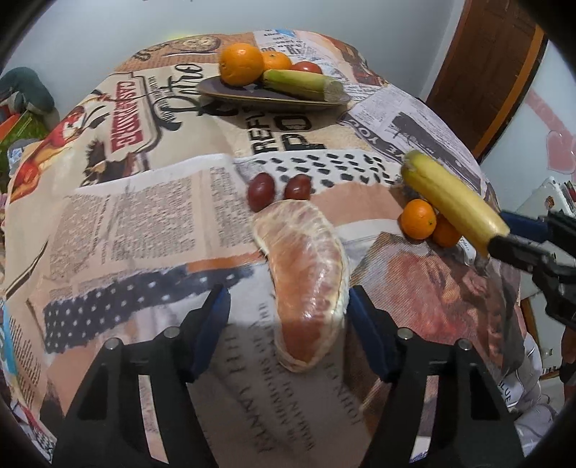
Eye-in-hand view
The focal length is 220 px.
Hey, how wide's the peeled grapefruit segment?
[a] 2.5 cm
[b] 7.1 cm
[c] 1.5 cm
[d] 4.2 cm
d
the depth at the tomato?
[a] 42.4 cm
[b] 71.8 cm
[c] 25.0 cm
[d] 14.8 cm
c
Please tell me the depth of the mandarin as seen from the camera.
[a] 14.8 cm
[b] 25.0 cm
b
